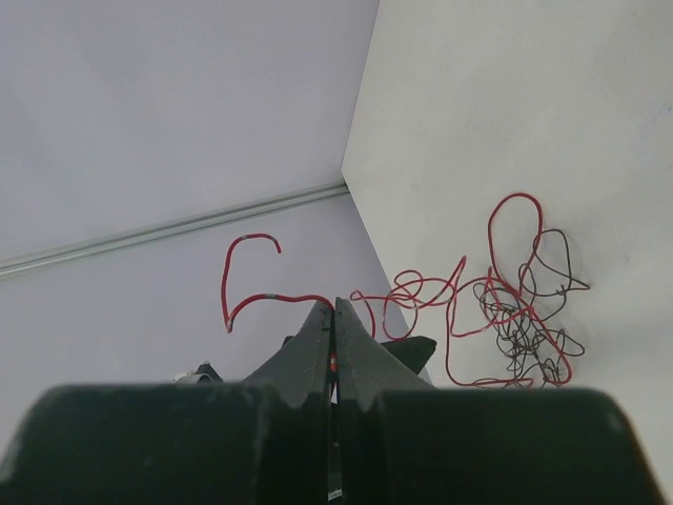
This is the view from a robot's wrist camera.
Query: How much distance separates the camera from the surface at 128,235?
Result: roughly 88.1 cm
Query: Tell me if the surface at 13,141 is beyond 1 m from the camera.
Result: no
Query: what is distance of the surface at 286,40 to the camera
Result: roughly 59.8 cm
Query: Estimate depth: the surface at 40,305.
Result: roughly 81.3 cm
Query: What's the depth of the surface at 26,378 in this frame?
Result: roughly 75.8 cm
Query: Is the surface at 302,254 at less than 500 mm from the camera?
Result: no
